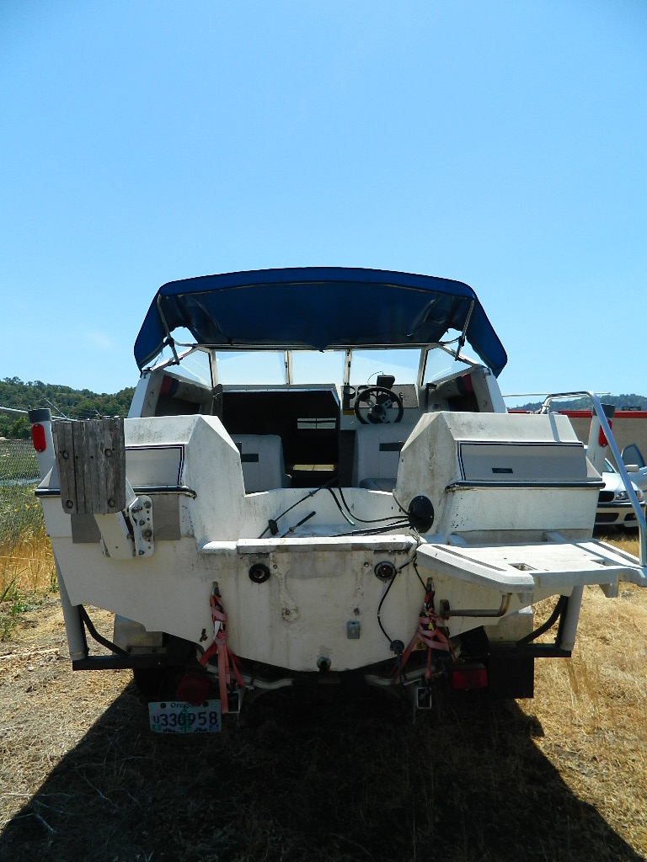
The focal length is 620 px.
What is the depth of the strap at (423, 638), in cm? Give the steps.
Opposite edges: (431, 585), (397, 678)
Real span ~ 38.6 cm
Span in the image = sqrt((431 - 397)**2 + (678 - 585)**2) = 99 px
Depth = focal length * real span / span in the image = 620 * 38.6 / 99 = 241.7 cm
